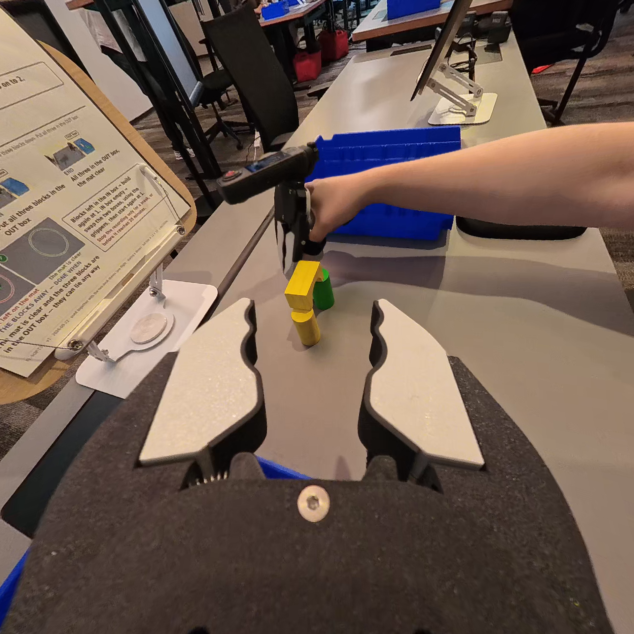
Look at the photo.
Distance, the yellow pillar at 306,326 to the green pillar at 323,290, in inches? They're about 2.7 inches apart.
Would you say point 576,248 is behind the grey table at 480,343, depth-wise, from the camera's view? Yes.
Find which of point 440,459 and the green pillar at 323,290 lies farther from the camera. Farther: the green pillar at 323,290
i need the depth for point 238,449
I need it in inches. 2.7 inches from the camera.
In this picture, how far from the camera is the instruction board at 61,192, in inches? Roughly 11.2 inches.
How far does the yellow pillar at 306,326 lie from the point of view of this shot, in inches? Roughly 13.7 inches from the viewpoint.
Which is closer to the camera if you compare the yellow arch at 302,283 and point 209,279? The yellow arch at 302,283 is the nearer one.
